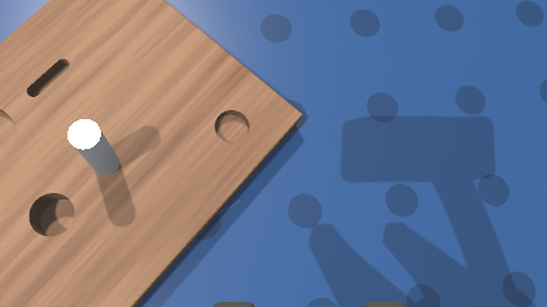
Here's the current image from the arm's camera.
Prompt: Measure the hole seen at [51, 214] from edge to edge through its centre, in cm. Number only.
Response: 1.6

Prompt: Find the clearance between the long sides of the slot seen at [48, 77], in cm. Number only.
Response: 0.5

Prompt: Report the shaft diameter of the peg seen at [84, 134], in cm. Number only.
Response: 1.0

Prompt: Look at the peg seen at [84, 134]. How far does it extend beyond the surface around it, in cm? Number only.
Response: 3.2

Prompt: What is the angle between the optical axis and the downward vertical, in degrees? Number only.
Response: 20

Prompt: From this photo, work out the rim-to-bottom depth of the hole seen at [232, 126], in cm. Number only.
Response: 0.5

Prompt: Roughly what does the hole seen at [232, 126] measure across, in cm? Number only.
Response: 1.4

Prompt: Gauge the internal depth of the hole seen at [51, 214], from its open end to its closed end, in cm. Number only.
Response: 1.2

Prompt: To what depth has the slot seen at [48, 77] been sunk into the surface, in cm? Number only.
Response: 0.6

